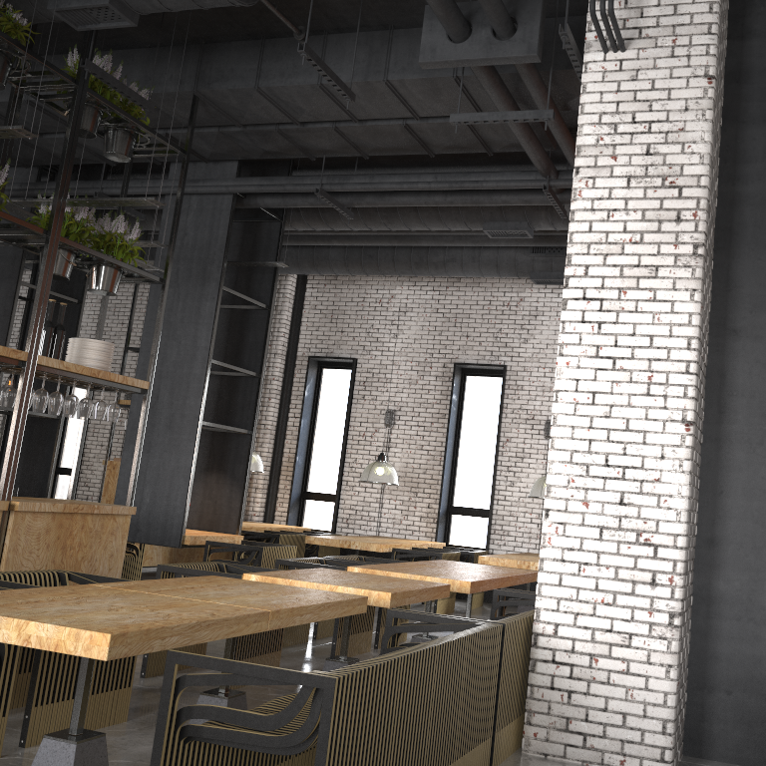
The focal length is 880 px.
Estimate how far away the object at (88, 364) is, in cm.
691.2
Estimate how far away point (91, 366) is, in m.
6.886
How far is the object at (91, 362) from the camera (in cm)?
691.5
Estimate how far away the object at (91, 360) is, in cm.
691.8
